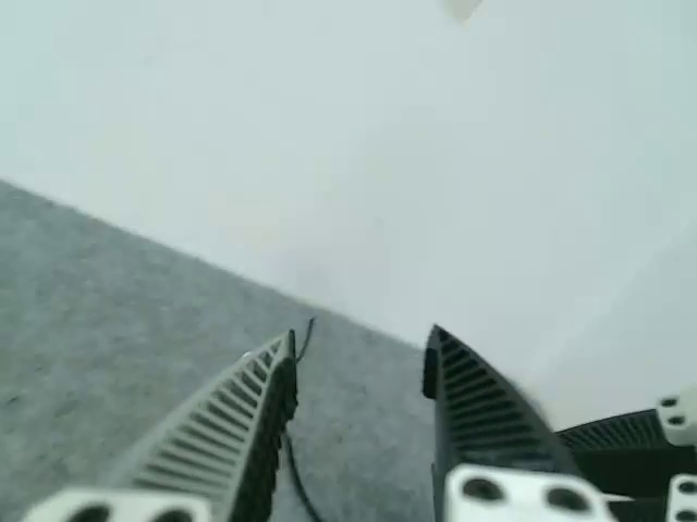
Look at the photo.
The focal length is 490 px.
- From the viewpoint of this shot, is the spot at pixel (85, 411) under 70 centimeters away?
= yes
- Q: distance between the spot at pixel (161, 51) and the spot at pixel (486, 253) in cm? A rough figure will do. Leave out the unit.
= 42
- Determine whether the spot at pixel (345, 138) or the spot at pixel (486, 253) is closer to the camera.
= spot at pixel (345, 138)
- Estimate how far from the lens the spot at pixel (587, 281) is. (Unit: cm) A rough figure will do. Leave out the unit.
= 69
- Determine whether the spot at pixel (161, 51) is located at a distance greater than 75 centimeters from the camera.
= no
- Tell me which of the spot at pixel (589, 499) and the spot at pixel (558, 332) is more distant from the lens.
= spot at pixel (558, 332)
